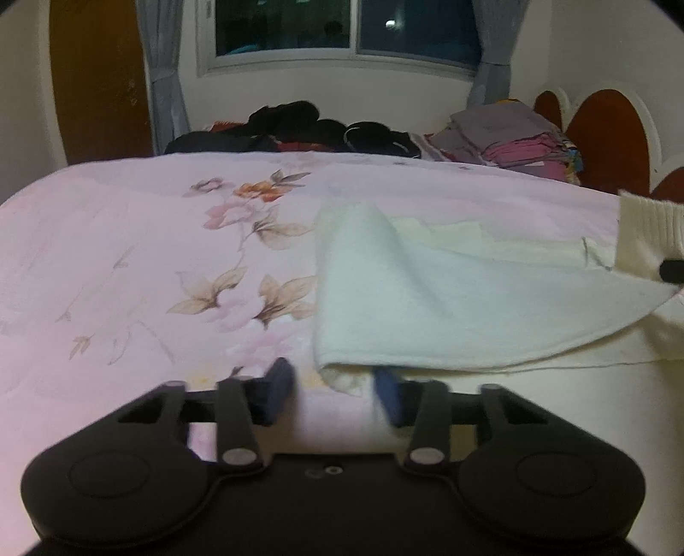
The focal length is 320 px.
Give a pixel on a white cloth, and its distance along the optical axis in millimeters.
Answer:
(427, 308), 179 millimeters

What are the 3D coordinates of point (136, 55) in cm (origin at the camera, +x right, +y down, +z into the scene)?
(-119.8, -142.4, 123.9)

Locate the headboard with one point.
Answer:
(606, 132)

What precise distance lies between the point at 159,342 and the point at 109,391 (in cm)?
4.6

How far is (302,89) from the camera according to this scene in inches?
61.09

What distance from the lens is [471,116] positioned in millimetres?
1389

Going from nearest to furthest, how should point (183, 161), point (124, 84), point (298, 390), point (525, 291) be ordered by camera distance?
point (298, 390) → point (525, 291) → point (183, 161) → point (124, 84)

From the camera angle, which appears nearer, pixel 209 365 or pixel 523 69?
pixel 209 365

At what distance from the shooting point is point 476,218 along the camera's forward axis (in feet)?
1.001

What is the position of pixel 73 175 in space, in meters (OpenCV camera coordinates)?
(-0.467, -0.208, 0.397)

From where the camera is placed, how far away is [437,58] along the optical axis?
4.767 ft

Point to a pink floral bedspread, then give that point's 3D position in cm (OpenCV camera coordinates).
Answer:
(128, 256), at (-18.1, -3.0, 23.7)

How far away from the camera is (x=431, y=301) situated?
7.28 inches

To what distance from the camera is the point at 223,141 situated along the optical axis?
0.977 meters

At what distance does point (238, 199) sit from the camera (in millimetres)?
301

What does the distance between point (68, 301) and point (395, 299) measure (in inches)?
9.78

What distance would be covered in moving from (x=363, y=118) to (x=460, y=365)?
183.7cm

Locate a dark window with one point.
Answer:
(342, 25)

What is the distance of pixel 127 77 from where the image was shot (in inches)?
51.94

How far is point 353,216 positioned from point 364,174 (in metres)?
0.181

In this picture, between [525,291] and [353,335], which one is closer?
[353,335]
